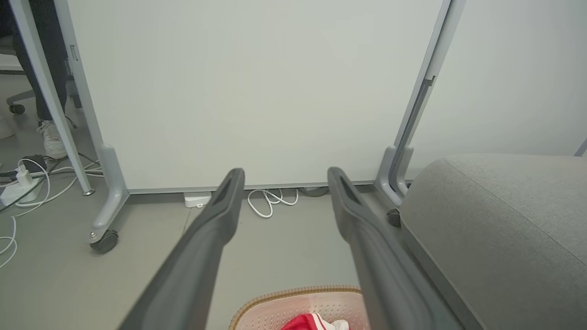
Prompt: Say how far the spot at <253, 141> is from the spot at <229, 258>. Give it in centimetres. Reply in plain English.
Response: The distance of the spot at <253, 141> from the spot at <229, 258> is about 36.2 centimetres.

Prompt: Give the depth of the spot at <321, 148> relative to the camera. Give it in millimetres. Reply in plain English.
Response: The distance from the camera to the spot at <321, 148> is 805 millimetres.

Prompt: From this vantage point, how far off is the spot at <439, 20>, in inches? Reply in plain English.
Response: In this image, the depth of the spot at <439, 20> is roughly 26.0 inches.

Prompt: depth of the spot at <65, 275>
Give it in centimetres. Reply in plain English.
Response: Measured from the camera, the spot at <65, 275> is 54.3 centimetres away.

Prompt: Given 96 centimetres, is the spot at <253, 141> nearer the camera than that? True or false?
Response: true

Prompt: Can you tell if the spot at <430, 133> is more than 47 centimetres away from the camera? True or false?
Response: true

